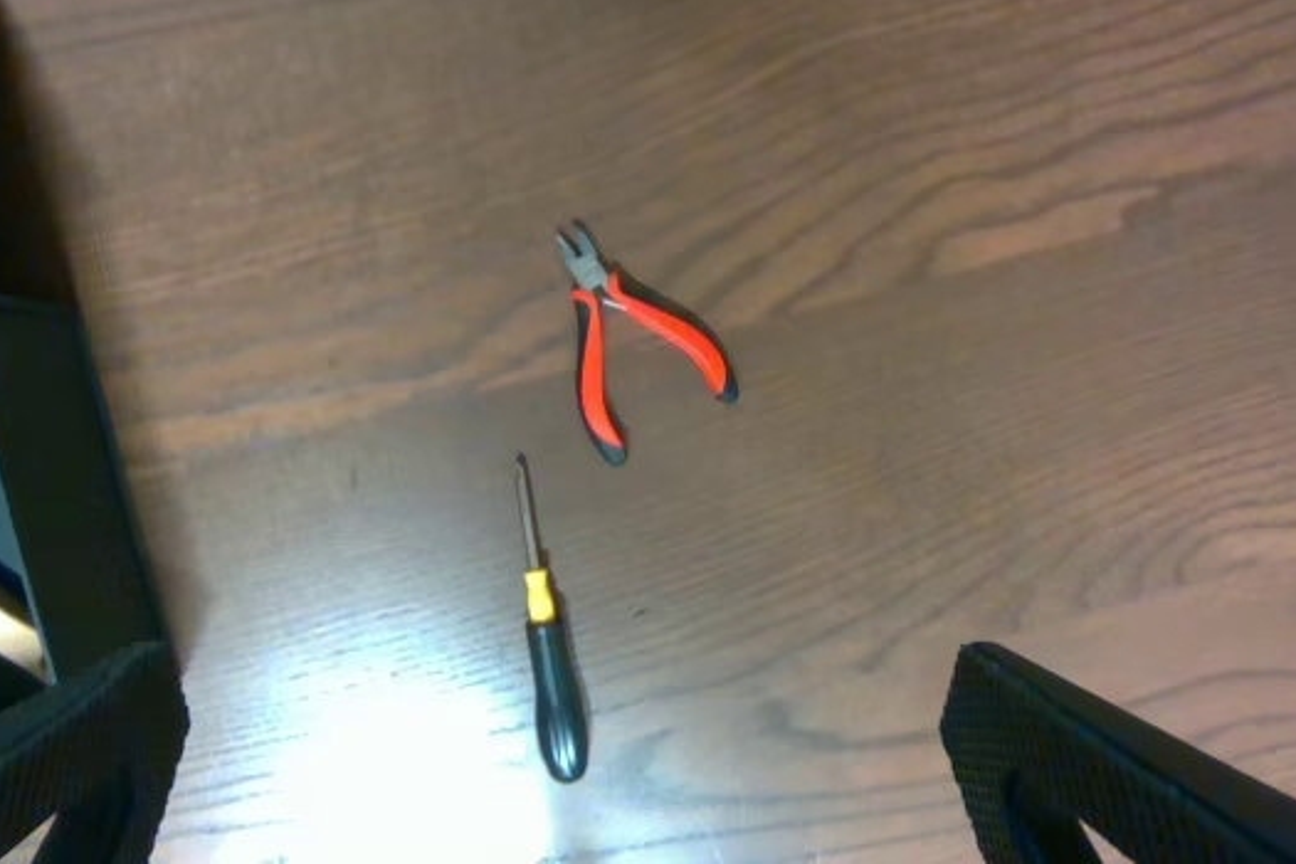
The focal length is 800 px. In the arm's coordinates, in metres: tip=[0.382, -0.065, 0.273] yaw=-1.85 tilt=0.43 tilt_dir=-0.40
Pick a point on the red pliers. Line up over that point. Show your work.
Red pliers: pixel (601, 287)
Spot straight below the gripper: (527, 489)
Offset right in the image: about 0.032 m
Offset up in the image: about 0.094 m
Image right, in the arm's axes = (cos(yaw), sin(yaw)) = (cos(-1.85), sin(-1.85)) = (-0.276, -0.961)
Image up, in the arm's axes = (-sin(yaw), cos(yaw)) = (0.961, -0.276)
Move = offset right * image right + offset up * image up = 0.032 * (-0.276, -0.961) + 0.094 * (0.961, -0.276) = (0.082, -0.057) m
Target = tip + move = (0.382, -0.065) + (0.082, -0.057) = (0.464, -0.122) m
Distance to move = sqrt(0.082^2 + (-0.057)^2) = 0.100 m
Lined up before moving (within 0.02 m)? 0.100 >= 0.02, so no
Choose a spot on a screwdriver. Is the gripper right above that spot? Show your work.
Screwdriver: pixel (556, 687)
Spot straight below the gripper: (527, 489)
Offset right in the image: about 0.013 m
Offset up in the image: about -0.090 m
Image right, in the arm's axes = (cos(yaw), sin(yaw)) = (cos(-1.85), sin(-1.85)) = (-0.276, -0.961)
Image up, in the arm's axes = (-sin(yaw), cos(yaw)) = (0.961, -0.276)
Move = offset right * image right + offset up * image up = 0.013 * (-0.276, -0.961) + (-0.090) * (0.961, -0.276) = (-0.090, 0.012) m
Target = tip + move = (0.382, -0.065) + (-0.090, 0.012) = (0.292, -0.053) m
Distance to move = sqrt((-0.090)^2 + 0.012^2) = 0.091 m
Lined up (within 0.02 m)? 0.091 >= 0.02, so no
